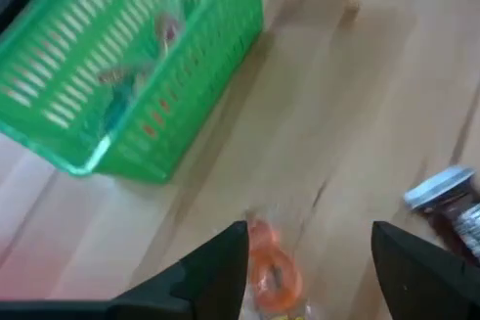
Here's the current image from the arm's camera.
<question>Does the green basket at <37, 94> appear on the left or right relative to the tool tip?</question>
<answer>Left</answer>
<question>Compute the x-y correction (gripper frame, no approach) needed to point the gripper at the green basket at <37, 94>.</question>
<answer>Left 6.3 inches, then up 1.5 inches</answer>
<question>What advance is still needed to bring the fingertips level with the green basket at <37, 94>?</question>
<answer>3.9 inches</answer>
